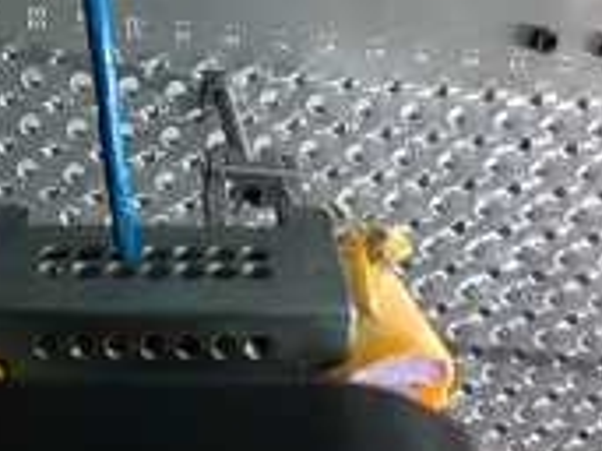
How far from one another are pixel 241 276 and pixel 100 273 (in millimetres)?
16

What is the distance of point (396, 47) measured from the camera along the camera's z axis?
1.456ft

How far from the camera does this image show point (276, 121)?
1.470 ft

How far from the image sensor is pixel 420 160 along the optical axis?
0.465m

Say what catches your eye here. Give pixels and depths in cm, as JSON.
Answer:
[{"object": "dark grey connector", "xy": [149, 273], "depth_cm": 11.7}]

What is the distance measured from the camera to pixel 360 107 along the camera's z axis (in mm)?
455

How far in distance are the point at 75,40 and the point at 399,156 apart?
0.487 ft

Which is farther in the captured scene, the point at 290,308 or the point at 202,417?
the point at 290,308

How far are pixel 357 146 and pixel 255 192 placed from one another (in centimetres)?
13.6

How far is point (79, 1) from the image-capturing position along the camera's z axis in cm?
41.6

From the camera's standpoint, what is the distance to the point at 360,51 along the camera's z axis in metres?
0.442

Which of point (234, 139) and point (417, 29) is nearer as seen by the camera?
point (234, 139)

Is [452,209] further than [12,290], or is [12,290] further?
[452,209]

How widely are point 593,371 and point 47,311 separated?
0.443m

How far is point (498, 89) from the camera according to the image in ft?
1.502

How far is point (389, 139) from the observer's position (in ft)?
1.506

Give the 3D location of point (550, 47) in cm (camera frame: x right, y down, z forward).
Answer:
(10.1, -7.3, 45.0)

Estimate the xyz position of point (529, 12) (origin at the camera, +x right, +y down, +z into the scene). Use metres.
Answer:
(0.092, -0.087, 0.447)
